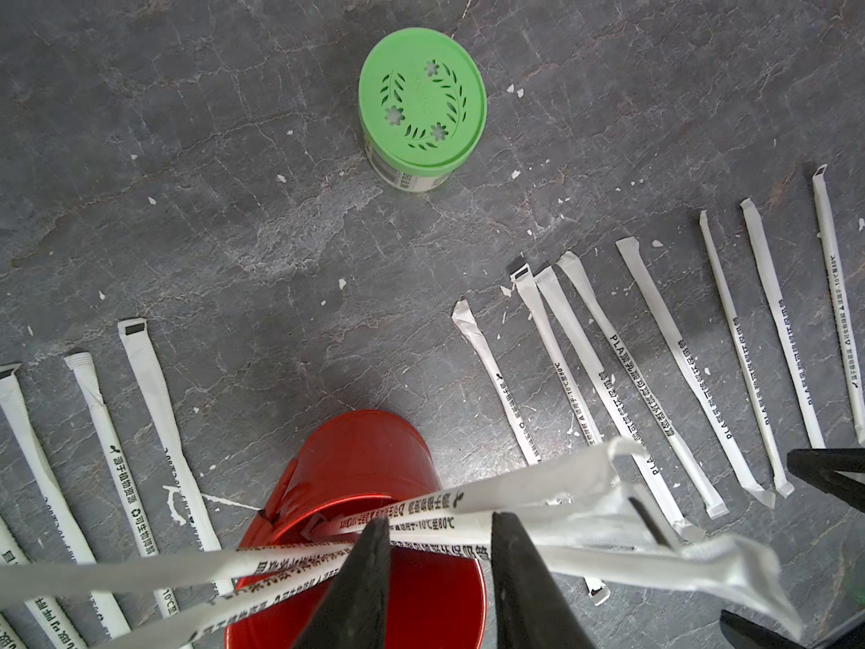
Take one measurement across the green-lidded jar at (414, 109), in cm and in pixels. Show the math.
True size ≈ 6.8 cm
Edge pixels: (360, 120), (486, 96)
Size in pixels = √((486 − 360)² + (120 − 96)²) = 128 px
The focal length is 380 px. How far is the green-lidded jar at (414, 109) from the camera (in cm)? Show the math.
Depth = focal length × true size ÷ size in pixels = 380 × 6.8 ÷ 128 = 20.2 cm
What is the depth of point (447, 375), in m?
0.259
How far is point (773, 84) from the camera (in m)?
0.305
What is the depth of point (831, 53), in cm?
31.5
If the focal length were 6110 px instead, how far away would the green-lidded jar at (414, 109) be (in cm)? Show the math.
Depth = focal length × true size ÷ size in pixels = 6110 × 6.8 ÷ 128 = 324.6 cm
